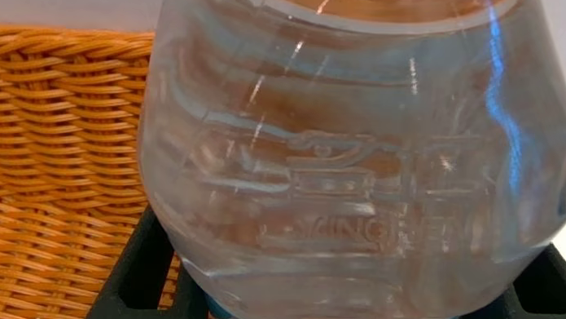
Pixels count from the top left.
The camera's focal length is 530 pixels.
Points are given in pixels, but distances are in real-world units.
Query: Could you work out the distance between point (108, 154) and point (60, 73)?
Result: roughly 4.1 centimetres
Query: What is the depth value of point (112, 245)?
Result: roughly 23.8 centimetres
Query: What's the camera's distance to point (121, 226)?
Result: roughly 24.3 centimetres
